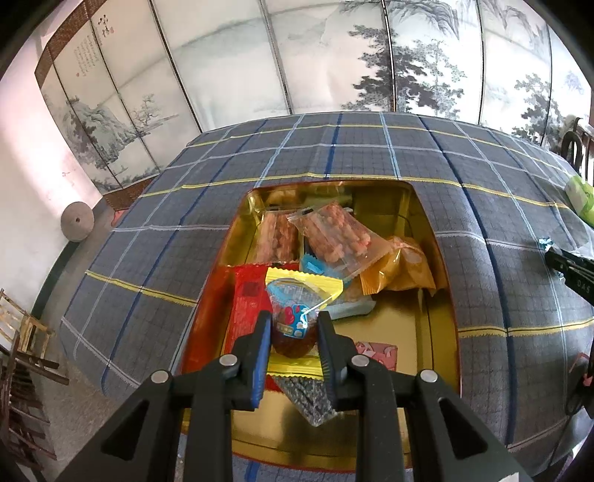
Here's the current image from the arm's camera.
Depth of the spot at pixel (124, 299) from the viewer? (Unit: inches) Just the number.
9.6

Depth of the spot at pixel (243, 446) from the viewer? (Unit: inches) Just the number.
4.9

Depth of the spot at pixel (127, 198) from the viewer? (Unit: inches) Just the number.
61.7

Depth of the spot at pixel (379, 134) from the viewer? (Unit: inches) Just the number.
15.1

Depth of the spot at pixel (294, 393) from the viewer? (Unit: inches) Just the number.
4.5

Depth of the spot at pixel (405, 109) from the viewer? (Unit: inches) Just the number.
30.3

